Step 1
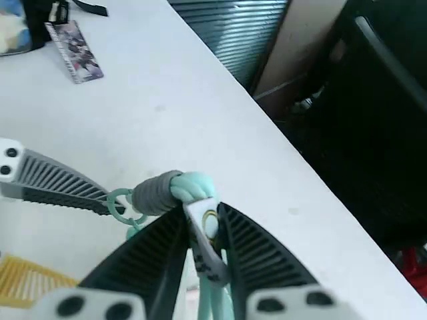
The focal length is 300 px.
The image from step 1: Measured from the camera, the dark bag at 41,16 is 44.6cm away.
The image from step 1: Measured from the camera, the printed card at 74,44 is 47.9cm away.
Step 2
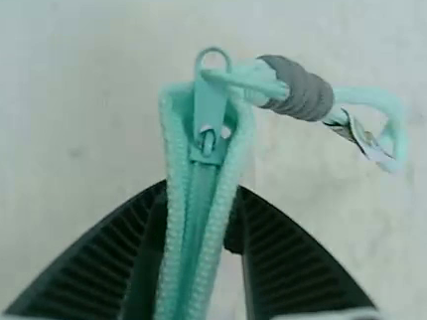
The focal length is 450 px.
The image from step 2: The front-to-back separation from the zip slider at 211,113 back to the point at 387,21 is 17.1cm.
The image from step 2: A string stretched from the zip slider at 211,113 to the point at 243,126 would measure 1.1cm.
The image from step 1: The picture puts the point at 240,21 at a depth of 100.7cm.
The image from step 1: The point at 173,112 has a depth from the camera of 50.7cm.
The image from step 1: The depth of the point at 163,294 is 8.4cm.
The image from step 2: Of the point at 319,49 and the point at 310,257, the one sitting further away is the point at 319,49.
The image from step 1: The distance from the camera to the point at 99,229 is 37.4cm.
